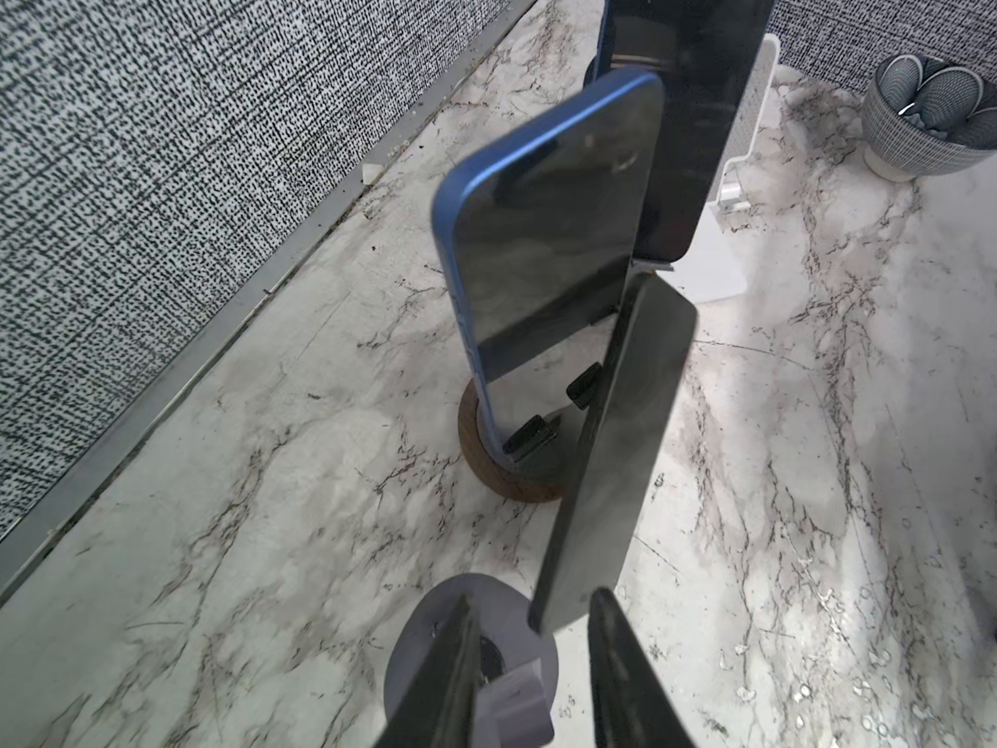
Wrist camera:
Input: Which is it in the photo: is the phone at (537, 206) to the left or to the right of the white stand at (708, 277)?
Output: Left.
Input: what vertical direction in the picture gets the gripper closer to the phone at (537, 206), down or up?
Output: Up.
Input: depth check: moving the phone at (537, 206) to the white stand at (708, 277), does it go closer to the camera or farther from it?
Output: Farther.
